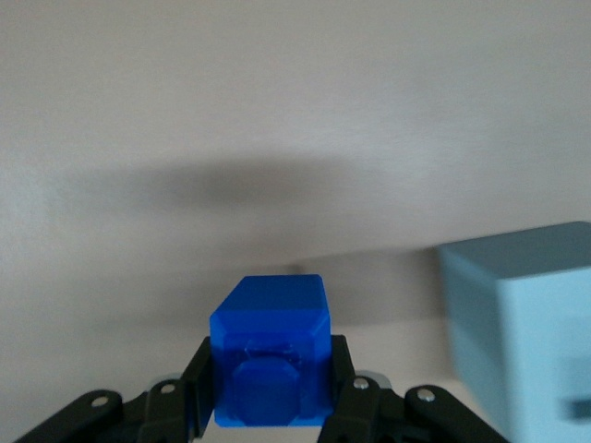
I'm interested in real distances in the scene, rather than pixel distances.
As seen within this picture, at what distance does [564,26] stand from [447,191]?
0.399 ft

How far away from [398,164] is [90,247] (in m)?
0.211

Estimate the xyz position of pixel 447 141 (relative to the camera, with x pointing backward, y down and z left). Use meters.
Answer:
(-0.226, -0.051, -0.094)

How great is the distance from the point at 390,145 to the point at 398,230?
0.181 ft

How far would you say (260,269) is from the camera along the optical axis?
0.238 metres

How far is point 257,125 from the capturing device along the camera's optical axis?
0.227m

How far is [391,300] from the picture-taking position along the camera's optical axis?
23.8 cm

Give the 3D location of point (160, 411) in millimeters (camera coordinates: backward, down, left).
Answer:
(-94, 51, 37)

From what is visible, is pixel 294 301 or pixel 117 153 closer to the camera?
pixel 294 301

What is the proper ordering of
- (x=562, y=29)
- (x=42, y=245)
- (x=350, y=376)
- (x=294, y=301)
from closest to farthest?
(x=350, y=376), (x=294, y=301), (x=562, y=29), (x=42, y=245)

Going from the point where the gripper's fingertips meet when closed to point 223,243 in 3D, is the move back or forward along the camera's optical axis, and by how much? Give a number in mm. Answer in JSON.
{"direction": "forward", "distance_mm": 81}

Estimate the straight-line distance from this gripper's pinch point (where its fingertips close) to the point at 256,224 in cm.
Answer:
9.7

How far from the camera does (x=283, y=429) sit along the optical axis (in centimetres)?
24.9

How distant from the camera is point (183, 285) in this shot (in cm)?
24.0

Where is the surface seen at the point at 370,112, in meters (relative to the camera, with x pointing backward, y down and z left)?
(-0.225, -0.070, -0.045)

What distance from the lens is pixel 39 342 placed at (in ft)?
0.807

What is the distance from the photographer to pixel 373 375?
0.104 meters

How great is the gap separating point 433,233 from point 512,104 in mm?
94

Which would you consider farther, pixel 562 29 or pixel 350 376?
pixel 562 29

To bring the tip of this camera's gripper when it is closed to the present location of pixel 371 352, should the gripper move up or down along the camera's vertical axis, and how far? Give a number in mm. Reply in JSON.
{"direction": "down", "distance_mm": 36}

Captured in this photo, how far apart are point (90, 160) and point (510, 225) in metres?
0.279

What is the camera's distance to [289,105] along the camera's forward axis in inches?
8.89

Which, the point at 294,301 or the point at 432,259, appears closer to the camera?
the point at 294,301

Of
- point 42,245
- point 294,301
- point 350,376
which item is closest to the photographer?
point 350,376

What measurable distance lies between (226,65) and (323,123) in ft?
0.233

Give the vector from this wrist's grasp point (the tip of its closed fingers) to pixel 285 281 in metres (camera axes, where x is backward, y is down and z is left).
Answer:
(-0.031, -0.022, -0.002)

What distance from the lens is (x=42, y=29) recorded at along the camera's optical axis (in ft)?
0.735
